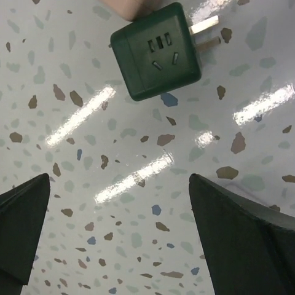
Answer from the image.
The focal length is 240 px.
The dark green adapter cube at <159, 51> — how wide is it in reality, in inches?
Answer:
~2.2 inches
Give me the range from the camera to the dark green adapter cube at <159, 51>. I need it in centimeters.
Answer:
~17.3 centimeters
